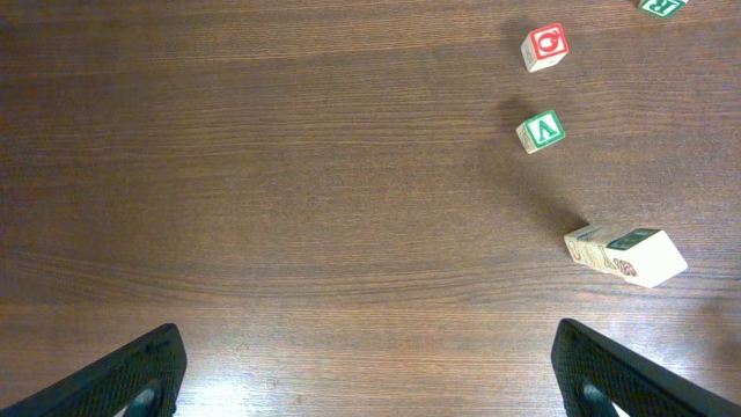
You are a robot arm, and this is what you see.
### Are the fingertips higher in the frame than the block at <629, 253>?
No.

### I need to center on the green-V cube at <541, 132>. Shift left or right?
In the photo, the green-V cube at <541, 132> is found to the right of the gripper.

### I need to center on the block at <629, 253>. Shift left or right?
In the photo, the block at <629, 253> is found to the right of the gripper.

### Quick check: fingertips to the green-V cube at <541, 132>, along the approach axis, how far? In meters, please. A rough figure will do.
Measured along the approach axis, the fingertips are short of the green-V cube at <541, 132> by 0.28 m.

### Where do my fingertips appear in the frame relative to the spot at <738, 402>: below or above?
In the frame, the fingertips are above the spot at <738, 402>.

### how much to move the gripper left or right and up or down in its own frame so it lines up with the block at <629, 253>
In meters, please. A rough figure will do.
The in-plane displacement from the gripper axis to the block at <629, 253> amounts to 0.18 m right and 0.07 m down.

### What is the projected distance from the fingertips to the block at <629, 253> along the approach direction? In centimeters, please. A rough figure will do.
To be level with the block at <629, 253>, the gripper must still advance 15 cm.

